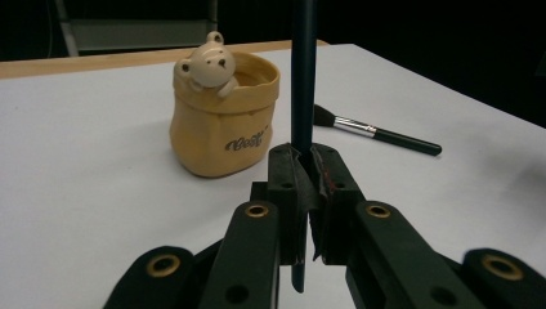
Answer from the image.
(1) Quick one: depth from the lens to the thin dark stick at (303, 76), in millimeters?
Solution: 80 millimeters
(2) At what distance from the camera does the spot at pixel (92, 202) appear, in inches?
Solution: 7.3 inches
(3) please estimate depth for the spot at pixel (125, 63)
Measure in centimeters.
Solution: 39.6 centimeters
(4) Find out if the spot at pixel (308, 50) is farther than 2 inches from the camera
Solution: yes
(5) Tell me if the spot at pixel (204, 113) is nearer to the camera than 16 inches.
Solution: yes
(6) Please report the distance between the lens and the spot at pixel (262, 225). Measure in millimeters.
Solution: 63 millimeters
